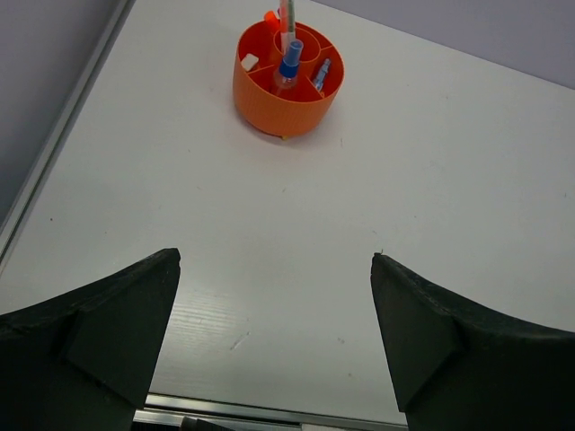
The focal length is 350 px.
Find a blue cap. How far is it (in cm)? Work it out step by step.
Location: (290, 63)
Endpoints: (286, 77), (295, 41)
Span in the image = √((295 - 286)² + (77 - 41)²) = 37 px
True span ≈ 4.1 cm
Depth = focal length × true span / span in the image = 350 × 4.1 / 37 = 38.8 cm
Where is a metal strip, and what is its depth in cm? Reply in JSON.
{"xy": [63, 126], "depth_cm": 45.9}
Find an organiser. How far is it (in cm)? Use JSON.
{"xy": [282, 117], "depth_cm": 46.8}
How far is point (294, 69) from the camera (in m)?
0.42
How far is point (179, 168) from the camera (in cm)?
47.1
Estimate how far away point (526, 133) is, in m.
0.68
